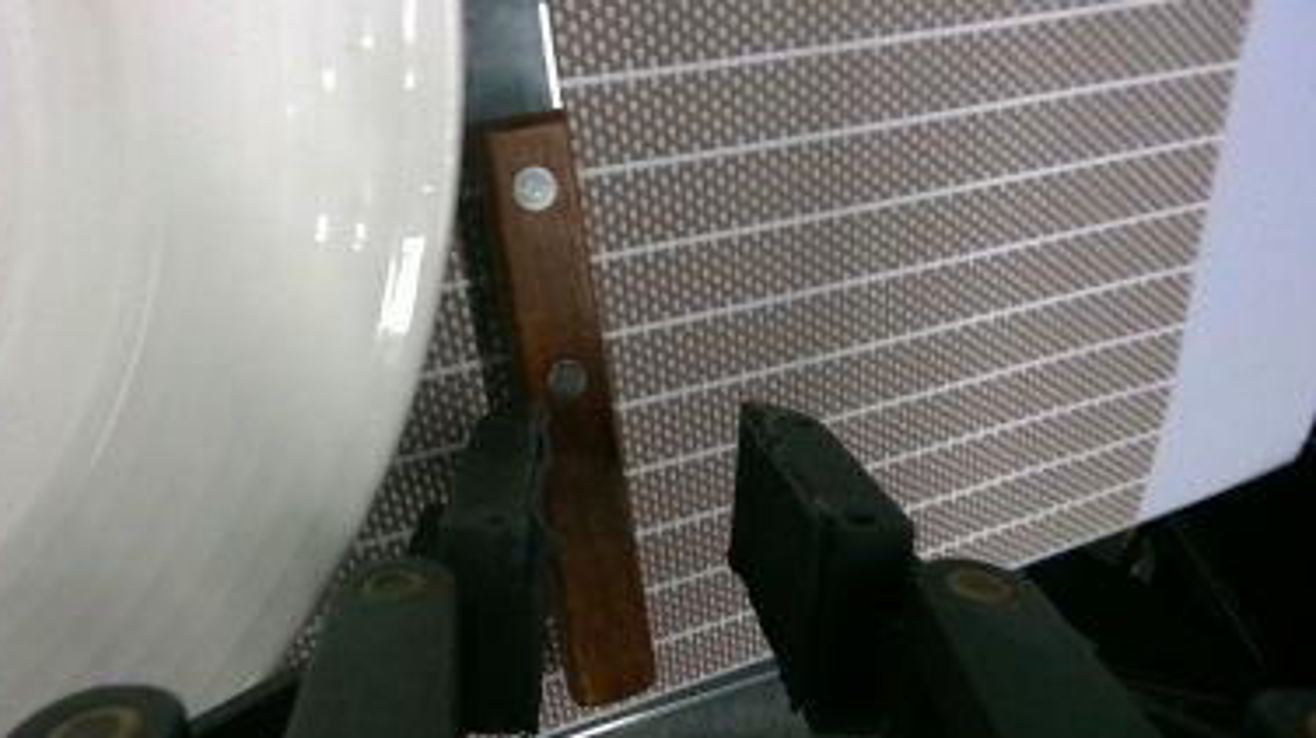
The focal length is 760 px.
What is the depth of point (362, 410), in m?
0.081
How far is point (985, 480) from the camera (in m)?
0.161
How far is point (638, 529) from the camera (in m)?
0.139
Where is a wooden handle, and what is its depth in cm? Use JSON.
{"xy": [558, 348], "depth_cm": 9.2}
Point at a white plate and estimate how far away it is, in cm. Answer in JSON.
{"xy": [145, 176], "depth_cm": 7.5}
